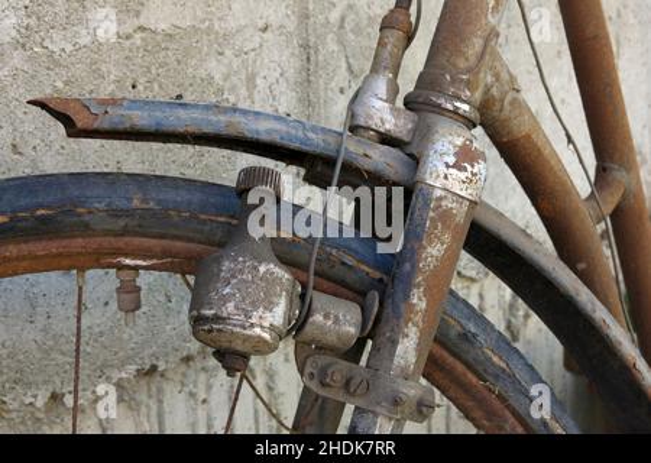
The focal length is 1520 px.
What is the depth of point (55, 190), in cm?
67.7
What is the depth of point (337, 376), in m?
0.694
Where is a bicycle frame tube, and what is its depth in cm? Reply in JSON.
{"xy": [547, 183], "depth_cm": 83.7}
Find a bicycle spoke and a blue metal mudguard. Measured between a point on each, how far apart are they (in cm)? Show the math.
Bicycle spoke: pixel (77, 349), depth ≈ 73.3 cm
Blue metal mudguard: pixel (223, 130), depth ≈ 69.0 cm
Offset across the image ≈ 12.6 cm
Depth offset = 73.3 − 69.0 = 4.3 cm
Distance = √(offset across the image² + depth offset²) = √(12.6² + 4.3²) = 13.3 cm
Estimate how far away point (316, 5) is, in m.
1.036
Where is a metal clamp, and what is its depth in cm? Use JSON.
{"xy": [369, 388], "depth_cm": 69.1}
